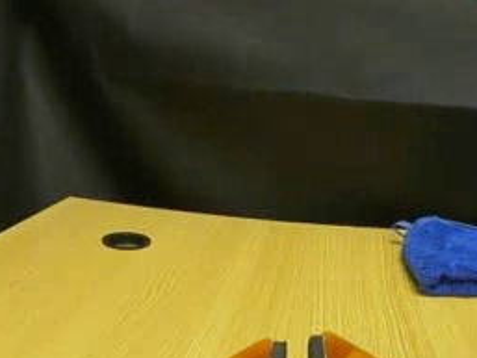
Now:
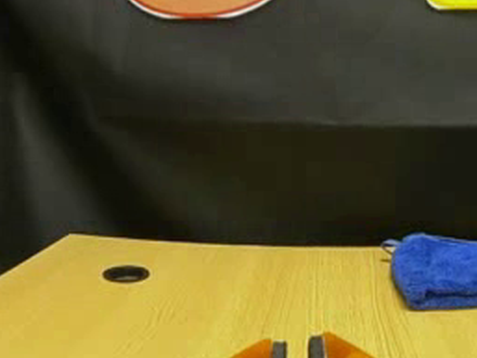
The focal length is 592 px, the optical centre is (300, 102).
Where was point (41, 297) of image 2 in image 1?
[36, 261]
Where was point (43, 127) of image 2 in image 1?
[50, 86]
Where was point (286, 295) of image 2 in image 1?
[292, 273]
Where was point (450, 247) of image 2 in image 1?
[464, 233]
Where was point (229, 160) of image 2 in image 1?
[240, 129]
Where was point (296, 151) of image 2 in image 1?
[310, 124]
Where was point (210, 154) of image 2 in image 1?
[221, 123]
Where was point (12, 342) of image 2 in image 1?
[2, 306]
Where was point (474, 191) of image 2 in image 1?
out of view
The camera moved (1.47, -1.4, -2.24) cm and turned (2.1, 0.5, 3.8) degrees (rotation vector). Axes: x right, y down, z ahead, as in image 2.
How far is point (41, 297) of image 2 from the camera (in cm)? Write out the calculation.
Same point in image 1: (36, 261)
Lens distortion: too large to triangulate
Depth ≈ 51.2 cm
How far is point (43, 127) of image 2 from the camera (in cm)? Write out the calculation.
Same point in image 1: (50, 86)
Lens distortion: too large to triangulate
Depth ≈ 82.8 cm
